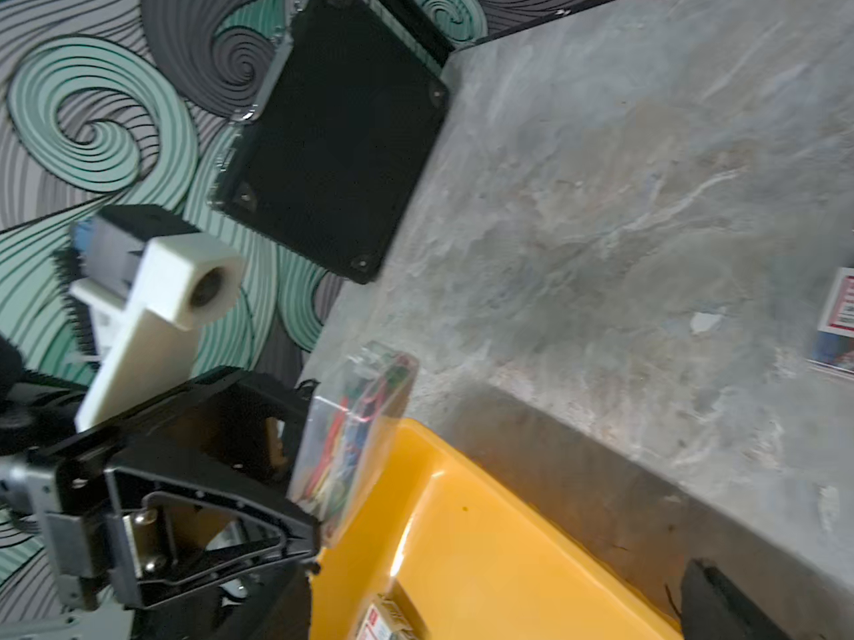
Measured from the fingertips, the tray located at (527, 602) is 255 mm away.
